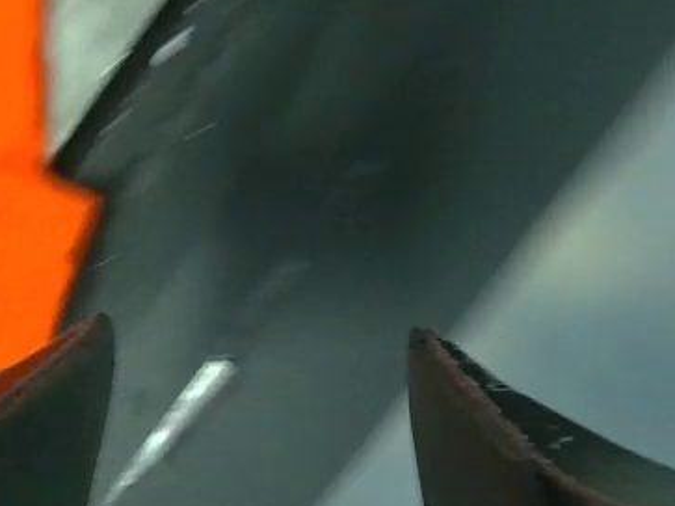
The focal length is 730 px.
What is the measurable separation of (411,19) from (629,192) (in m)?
0.083

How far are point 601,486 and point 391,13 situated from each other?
0.144m

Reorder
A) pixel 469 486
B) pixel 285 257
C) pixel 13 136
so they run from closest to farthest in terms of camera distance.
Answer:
pixel 469 486, pixel 13 136, pixel 285 257

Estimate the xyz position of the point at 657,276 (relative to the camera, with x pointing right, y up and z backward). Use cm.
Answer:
(9.7, -0.7, -22.8)

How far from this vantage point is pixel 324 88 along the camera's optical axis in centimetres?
19.1

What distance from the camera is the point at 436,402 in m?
0.124

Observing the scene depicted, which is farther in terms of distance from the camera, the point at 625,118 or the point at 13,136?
the point at 625,118

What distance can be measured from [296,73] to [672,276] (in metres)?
0.131

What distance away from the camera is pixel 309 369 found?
0.213 metres

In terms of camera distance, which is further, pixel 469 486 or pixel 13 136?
pixel 13 136

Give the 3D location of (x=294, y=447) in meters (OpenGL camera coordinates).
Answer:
(-0.013, -0.059, -0.220)

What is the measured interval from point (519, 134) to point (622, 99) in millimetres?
31

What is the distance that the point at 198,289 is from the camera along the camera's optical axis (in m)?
0.201

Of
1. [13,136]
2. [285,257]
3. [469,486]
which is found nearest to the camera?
[469,486]

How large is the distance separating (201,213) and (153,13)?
2.07 inches

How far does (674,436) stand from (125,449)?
17.7 cm

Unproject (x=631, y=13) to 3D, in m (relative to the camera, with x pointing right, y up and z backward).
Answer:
(0.079, 0.064, -0.201)

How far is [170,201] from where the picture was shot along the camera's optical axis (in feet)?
0.632

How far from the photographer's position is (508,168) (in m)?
0.207

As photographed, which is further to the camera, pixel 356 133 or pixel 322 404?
pixel 322 404

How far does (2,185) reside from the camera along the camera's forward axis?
0.597ft

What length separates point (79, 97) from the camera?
0.599 feet

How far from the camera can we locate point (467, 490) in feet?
0.335
